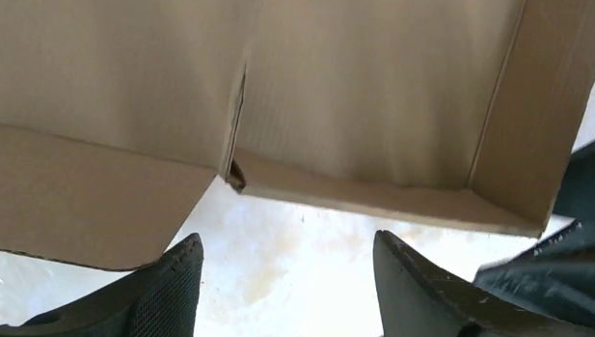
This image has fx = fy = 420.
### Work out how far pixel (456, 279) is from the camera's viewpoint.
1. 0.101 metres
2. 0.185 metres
1.

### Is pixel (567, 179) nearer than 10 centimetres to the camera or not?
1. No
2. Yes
1.

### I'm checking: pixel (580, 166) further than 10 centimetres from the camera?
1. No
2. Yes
2.

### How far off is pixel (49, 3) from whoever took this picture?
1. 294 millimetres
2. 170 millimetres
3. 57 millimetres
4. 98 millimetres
2.

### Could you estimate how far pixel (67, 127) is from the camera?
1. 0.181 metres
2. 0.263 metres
1.

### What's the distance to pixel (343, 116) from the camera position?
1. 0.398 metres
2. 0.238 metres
2.

